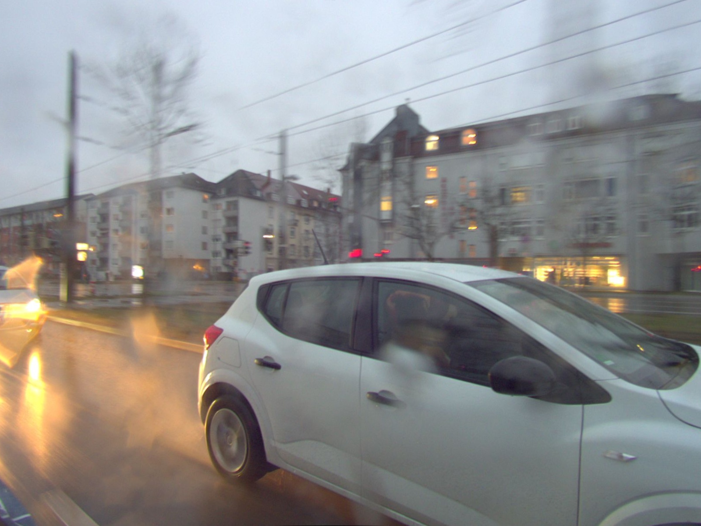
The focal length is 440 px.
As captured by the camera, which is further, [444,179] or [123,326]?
[444,179]

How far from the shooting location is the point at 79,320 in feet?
37.8

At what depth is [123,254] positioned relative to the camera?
246 feet

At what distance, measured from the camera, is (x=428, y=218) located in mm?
41000

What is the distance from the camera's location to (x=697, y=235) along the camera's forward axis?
107ft

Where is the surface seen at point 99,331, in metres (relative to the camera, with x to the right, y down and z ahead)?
(-5.88, 1.56, 10.03)

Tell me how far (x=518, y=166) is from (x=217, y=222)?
5011 cm

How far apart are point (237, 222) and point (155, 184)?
2513 inches

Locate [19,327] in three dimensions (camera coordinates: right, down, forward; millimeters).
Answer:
(-7883, 1480, 10086)

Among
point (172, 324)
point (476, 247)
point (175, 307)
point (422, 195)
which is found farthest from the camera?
point (422, 195)

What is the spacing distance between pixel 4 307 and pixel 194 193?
65711 millimetres

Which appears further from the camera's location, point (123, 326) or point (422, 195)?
point (422, 195)

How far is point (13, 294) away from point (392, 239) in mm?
40173

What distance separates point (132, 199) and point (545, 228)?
6597 cm

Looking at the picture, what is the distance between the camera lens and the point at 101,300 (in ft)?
74.1

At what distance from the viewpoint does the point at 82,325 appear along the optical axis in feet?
35.5

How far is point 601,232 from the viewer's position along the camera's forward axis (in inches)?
1555

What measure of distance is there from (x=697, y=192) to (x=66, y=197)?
39187 mm

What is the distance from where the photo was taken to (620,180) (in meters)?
38.8

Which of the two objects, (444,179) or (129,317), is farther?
(444,179)

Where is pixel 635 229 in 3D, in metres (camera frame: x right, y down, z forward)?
(24.19, -2.78, 38.16)

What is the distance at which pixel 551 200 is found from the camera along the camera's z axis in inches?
1632

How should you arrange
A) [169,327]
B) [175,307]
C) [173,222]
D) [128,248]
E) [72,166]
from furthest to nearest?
[128,248] > [173,222] > [175,307] > [72,166] > [169,327]
